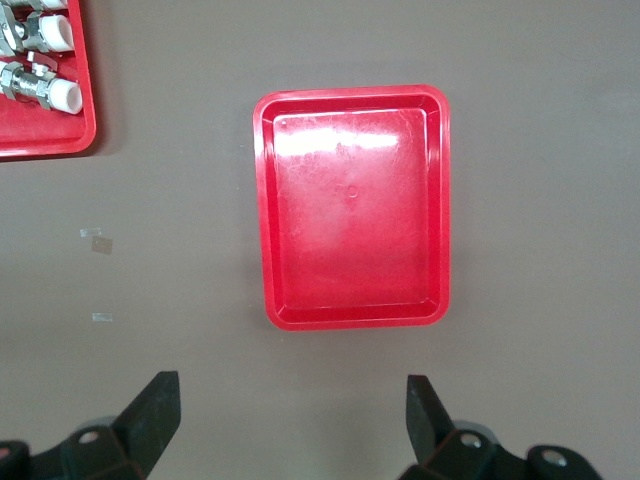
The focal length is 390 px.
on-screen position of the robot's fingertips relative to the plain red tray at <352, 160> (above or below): below
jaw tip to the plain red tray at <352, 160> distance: 43.1 cm
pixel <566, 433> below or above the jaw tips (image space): below
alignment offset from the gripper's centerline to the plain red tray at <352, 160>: right 5.7 cm, then up 12.9 cm
